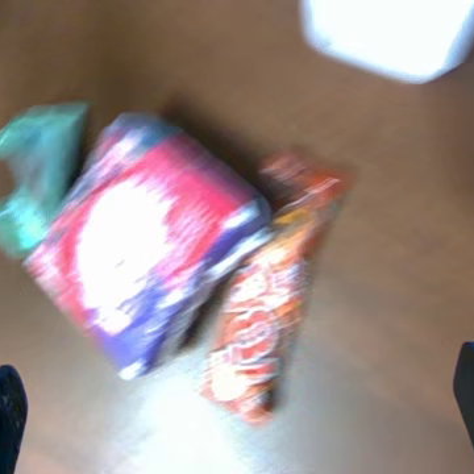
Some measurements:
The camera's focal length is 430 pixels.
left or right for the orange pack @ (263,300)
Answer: right
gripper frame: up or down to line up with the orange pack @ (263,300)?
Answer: down
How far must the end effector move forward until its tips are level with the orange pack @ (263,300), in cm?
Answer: around 16.7 centimeters
